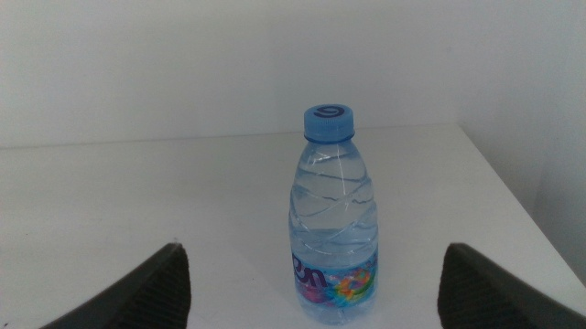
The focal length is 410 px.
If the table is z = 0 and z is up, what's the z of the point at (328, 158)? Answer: 0.141 m
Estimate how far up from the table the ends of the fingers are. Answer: 0.175 m
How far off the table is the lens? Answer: 0.259 m
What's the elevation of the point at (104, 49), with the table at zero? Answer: 0.142 m
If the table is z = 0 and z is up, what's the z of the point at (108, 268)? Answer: 0.000 m
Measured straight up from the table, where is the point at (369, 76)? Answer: 0.084 m
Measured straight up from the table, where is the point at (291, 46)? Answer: 0.133 m
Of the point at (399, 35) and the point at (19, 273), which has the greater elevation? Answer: the point at (399, 35)
